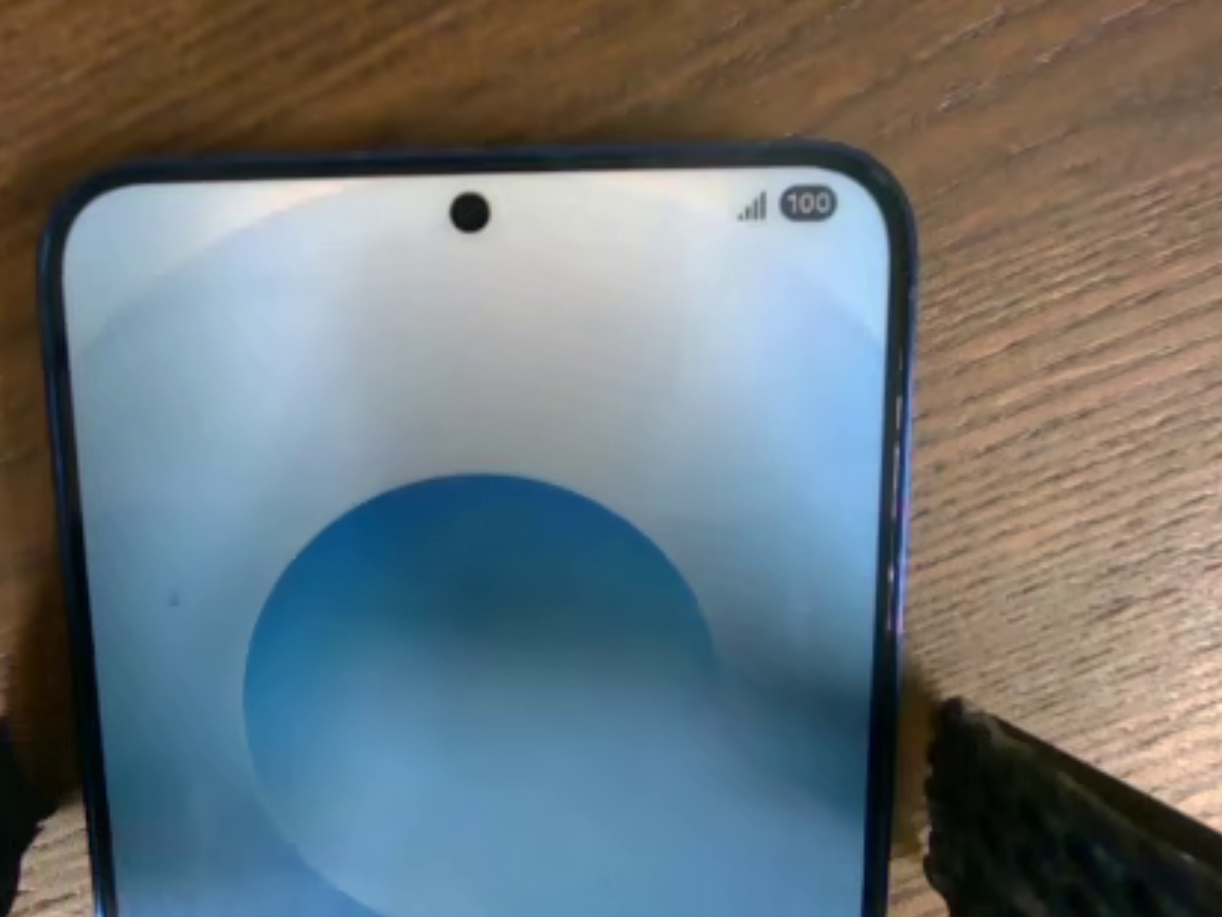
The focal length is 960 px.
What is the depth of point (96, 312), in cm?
8.7
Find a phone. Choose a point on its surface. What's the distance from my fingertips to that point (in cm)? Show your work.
Where the fingertips would meet: at (478, 771), depth ≈ 9.5 cm
Phone: at (480, 403), depth ≈ 8.8 cm
Forward = object depth − fingertip depth = 8.8 − 9.5 = -0.7 cm
Right of the fingertips ≈ 0.0 cm
Down from the fingertips ≈ -3.6 cm
Distance = √(forward² + right² + down²) = √((-0.7)² + 0.0² + (-3.6)²) = 3.7 cm
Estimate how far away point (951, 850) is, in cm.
9.2
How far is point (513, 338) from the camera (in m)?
0.09
